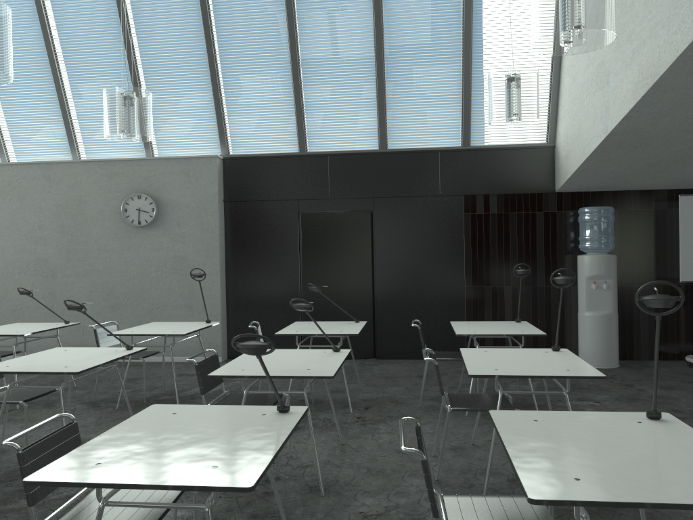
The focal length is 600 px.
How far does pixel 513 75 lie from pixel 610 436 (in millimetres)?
2892

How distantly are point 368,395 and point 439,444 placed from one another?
1.50 m

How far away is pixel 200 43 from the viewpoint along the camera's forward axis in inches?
280

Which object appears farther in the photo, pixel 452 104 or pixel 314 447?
pixel 452 104

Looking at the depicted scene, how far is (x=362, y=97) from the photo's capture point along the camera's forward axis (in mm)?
7153

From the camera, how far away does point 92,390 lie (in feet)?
19.4

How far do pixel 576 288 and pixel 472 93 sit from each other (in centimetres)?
259

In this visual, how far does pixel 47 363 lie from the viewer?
3.74 meters

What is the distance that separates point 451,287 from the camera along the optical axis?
7.22 metres

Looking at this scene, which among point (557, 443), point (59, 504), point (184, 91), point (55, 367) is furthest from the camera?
point (184, 91)

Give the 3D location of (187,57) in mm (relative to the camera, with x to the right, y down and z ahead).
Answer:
(-1903, -2431, 7198)

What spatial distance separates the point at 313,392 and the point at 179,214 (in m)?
3.26

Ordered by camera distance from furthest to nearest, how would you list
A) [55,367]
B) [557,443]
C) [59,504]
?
[55,367] → [59,504] → [557,443]

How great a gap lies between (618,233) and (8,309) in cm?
756

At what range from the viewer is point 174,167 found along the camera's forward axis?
739 centimetres

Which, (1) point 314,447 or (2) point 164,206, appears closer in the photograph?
(1) point 314,447

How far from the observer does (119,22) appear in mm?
7139

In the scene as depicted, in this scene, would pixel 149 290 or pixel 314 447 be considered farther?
pixel 149 290

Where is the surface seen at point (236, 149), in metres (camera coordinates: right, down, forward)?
(-1.37, -1.38, 7.48)

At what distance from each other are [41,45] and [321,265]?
431cm

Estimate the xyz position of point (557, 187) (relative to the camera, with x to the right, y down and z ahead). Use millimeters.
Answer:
(2454, -847, 6986)

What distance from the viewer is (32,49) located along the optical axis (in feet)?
24.1

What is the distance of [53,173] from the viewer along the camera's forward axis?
7.57 metres
